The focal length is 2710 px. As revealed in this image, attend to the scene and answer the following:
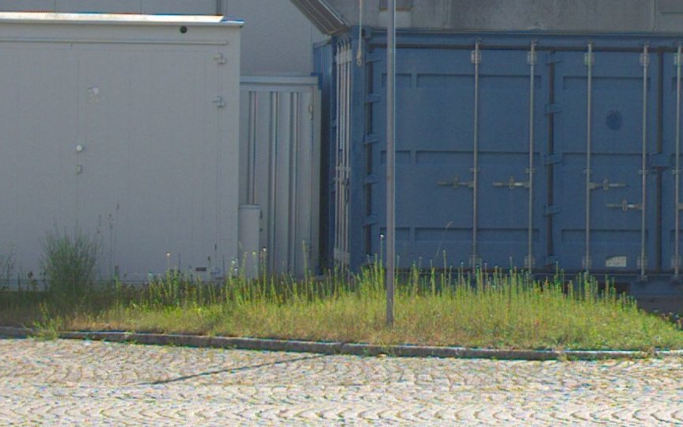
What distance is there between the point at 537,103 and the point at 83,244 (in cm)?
463

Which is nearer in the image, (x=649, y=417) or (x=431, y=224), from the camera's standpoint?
(x=649, y=417)

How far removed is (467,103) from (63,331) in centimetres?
541

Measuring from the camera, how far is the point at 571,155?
26.3 m

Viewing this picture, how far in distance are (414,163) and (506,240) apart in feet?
3.87

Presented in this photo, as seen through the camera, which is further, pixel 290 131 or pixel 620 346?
pixel 290 131

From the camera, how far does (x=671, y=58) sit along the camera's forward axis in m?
26.3

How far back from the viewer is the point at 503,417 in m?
16.1

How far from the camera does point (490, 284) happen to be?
26.3 metres

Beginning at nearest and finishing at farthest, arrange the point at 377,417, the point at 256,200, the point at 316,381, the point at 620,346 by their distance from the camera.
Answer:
the point at 377,417
the point at 316,381
the point at 620,346
the point at 256,200

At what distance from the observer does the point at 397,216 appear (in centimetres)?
2609

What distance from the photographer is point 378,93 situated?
26049 millimetres

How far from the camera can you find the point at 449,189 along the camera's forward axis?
26.2 m

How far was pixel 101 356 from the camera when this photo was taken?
21002mm

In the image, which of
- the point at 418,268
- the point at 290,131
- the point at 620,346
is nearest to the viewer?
the point at 620,346

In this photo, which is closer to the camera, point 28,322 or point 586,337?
point 586,337

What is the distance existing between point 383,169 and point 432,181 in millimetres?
494

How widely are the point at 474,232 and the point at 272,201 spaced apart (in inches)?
118

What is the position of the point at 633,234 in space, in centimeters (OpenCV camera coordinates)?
(284, 20, 2634)

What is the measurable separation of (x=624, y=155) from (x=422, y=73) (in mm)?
2131

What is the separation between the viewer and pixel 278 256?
25493 millimetres

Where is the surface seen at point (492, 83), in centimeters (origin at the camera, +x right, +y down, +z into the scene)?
(146, -125, 2621)

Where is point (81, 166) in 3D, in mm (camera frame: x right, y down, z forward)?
(-2412, -433, 25235)
